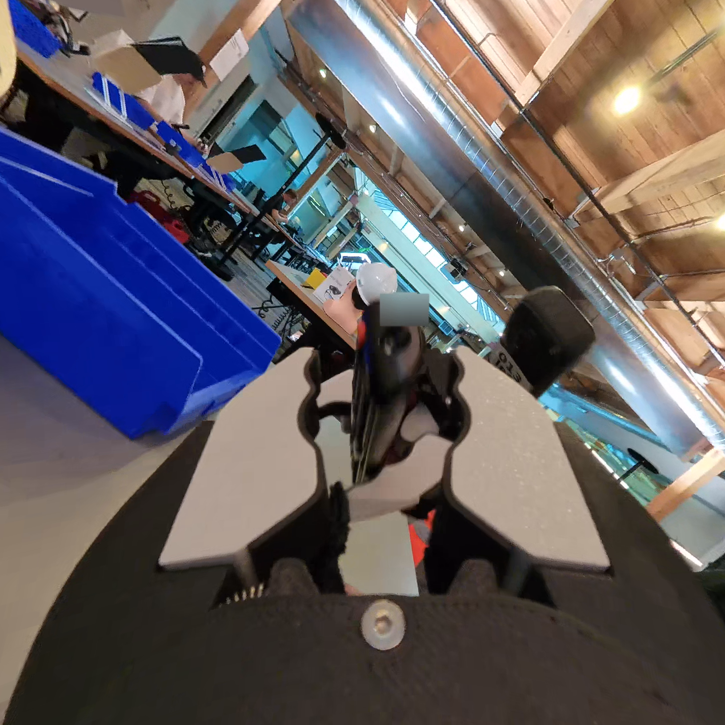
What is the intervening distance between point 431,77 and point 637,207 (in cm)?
231.5

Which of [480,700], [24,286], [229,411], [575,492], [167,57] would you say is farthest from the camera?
[167,57]

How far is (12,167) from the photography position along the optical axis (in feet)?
1.20

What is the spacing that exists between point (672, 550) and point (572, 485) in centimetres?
1.8

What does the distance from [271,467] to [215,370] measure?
1.489 feet

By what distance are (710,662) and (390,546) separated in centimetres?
48.9

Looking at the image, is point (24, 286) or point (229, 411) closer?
point (229, 411)

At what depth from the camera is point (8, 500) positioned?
0.21m

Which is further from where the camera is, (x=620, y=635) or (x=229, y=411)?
(x=229, y=411)

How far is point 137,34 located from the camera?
524.7 cm

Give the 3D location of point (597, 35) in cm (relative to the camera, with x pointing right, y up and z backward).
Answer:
(169.1, 233.0, -259.1)

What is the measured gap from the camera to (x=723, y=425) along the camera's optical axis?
3.67 metres

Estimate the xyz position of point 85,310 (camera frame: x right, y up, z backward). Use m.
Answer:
(-0.212, 0.038, -0.291)

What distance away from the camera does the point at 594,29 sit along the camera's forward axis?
8.461 ft

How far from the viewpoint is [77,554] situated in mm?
215

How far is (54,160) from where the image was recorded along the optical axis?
0.40 m

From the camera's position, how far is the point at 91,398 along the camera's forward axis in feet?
1.01

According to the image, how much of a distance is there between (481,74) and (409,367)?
4.64 metres

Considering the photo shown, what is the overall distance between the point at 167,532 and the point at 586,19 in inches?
129.28

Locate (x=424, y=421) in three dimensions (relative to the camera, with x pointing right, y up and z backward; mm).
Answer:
(43, -41, -240)

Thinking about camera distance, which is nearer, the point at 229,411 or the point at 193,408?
the point at 229,411

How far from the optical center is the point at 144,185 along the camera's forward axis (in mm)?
4064

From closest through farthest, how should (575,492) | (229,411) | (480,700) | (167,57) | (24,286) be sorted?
(480,700) < (575,492) < (229,411) < (24,286) < (167,57)
